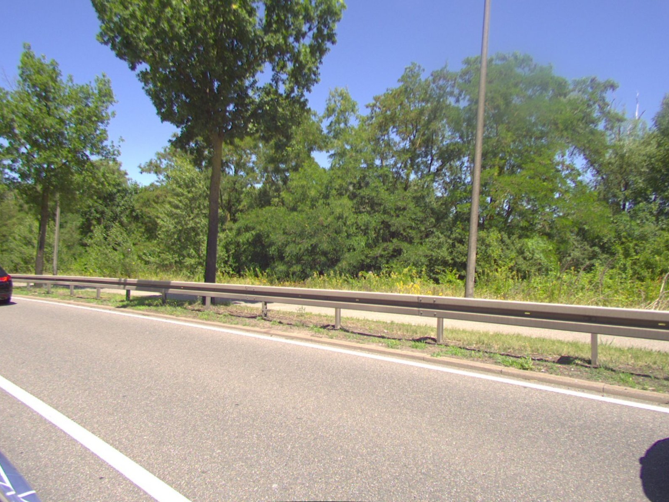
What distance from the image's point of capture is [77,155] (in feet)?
60.2

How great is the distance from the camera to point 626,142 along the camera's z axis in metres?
22.0

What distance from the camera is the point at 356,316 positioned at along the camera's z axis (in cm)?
981

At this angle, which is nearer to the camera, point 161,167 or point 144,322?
point 144,322

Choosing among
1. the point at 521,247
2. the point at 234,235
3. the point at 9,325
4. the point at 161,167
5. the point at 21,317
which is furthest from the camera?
the point at 161,167

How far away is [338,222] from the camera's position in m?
19.7

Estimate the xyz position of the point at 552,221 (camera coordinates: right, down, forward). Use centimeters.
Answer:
(1089, -143, 2120)

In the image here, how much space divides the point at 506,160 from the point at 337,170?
9722mm

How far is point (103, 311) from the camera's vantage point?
11.1 meters

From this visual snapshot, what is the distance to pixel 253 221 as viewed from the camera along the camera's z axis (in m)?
24.8

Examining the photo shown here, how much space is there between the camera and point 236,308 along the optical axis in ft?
36.1

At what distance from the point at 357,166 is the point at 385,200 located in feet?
7.54

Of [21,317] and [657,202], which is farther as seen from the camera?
[657,202]

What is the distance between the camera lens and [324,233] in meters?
20.2

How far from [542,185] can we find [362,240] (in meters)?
8.46

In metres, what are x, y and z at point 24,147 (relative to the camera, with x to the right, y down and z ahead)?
(-13.22, -4.29, 17.37)

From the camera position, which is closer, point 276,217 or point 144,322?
point 144,322

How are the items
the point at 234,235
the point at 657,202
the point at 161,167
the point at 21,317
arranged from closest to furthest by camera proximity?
the point at 21,317 < the point at 657,202 < the point at 234,235 < the point at 161,167

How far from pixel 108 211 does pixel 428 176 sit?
35.7 meters

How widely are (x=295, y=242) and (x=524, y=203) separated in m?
10.0

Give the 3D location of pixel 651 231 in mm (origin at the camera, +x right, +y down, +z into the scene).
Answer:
(13228, -813, 17824)

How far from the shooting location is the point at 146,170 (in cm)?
2934

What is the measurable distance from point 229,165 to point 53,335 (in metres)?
6.93
